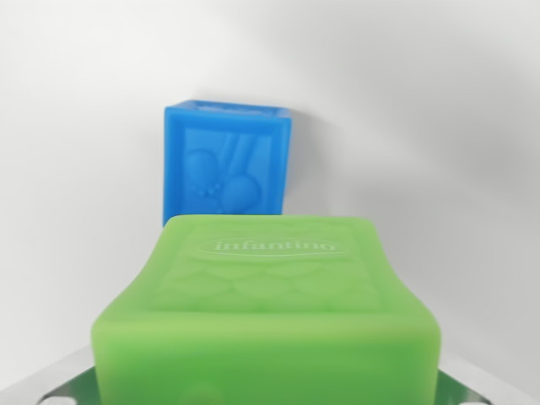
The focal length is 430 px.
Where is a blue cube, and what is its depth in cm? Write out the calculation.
Location: (225, 149)
Edges: (165, 161), (286, 163)
Span in pixels = √((286 - 165)² + (163 - 161)²) = 121 px
Real span ≈ 5.3 cm
Depth = focal length × real span / span in pixels = 430 × 5.3 / 121 = 18.8 cm
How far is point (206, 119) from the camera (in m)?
0.181
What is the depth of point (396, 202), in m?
0.241
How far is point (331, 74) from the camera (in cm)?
22.2
